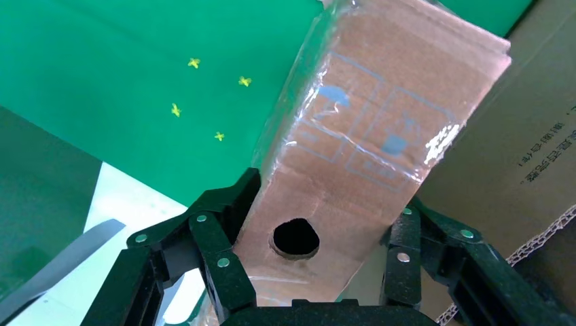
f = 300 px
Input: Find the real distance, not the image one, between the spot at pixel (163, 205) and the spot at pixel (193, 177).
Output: 7.8 cm
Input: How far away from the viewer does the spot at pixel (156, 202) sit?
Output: 44.8 cm
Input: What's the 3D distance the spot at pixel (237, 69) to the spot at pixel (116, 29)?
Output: 15.2 cm
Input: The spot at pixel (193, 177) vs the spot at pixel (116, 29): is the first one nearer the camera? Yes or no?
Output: no
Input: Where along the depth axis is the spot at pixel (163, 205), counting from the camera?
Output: 44.7 cm
